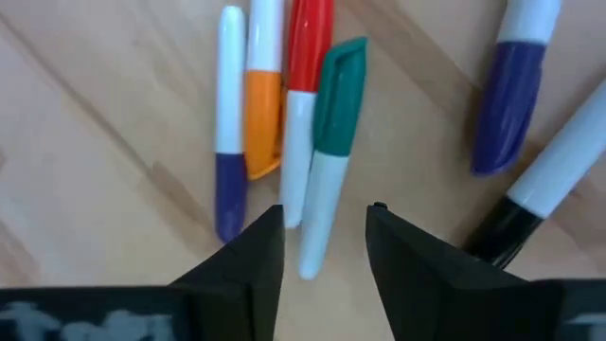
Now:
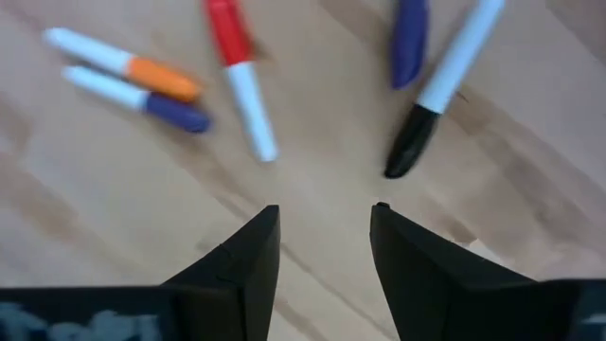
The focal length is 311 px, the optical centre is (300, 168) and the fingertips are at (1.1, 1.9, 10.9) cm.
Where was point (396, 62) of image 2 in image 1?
[481, 137]
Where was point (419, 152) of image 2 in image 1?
[506, 260]
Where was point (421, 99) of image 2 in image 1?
[515, 191]
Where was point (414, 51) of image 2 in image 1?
[514, 129]
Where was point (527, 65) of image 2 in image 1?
out of view
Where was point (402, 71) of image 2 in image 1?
[495, 152]
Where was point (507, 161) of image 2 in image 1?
out of view
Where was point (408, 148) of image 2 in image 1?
[495, 256]
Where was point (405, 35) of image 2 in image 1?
[505, 104]
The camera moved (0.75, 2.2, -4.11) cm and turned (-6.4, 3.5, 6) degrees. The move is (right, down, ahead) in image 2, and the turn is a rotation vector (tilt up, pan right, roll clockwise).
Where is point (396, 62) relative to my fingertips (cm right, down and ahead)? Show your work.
Match in image 1: (481, 137)
Lens distortion: small
Without the rotation = (481, 137) rotated by (6.4, -3.5, -6) degrees = (454, 85)
Disparity in x = 454 - 396 = 58 px
Pixels from centre = 454 - 300 = 154 px
Depth = (focal length * move right - pixels from centre * move ahead) / disparity = (311 * 0.75 - 154 * (-4.11)) / 58 = (233.25 - (-632.94)) / 58 = 866.19 / 58 = 14.9 cm
Right of the camera = (x - centre x) * depth / focal length = (396 - 300) * 14.9 / 311 = 4.6 cm
Down from the camera = (y - centre y) * depth / focal length = (62 - 168) * 14.9 / 311 = -5.1 cm
From the fingertips = (right, down, depth) - fingertips = (4.6, -5.1, 14.9) - (1.1, 1.9, 10.9) = (3.5, -7.0, 4.0) cm
Between the fingers? no
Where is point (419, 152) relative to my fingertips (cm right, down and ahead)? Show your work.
Match in image 1: (506, 260)
Lens distortion: small
Without the rotation = (506, 260) rotated by (6.4, -3.5, -6) degrees = (482, 201)
Disparity in x = 482 - 419 = 63 px
Pixels from centre = 482 - 300 = 182 px
Depth = (focal length * move right - pixels from centre * move ahead) / disparity = (311 * 0.75 - 182 * (-4.11)) / 63 = (233.25 - (-748.02)) / 63 = 981.27 / 63 = 15.6 cm
Right of the camera = (x - centre x) * depth / focal length = (419 - 300) * 15.6 / 311 = 6.0 cm
Down from the camera = (y - centre y) * depth / focal length = (152 - 168) * 15.6 / 311 = -0.8 cm
From the fingertips = (right, down, depth) - fingertips = (6.0, -0.8, 15.6) - (1.1, 1.9, 10.9) = (4.9, -2.7, 4.7) cm
Between the fingers? no
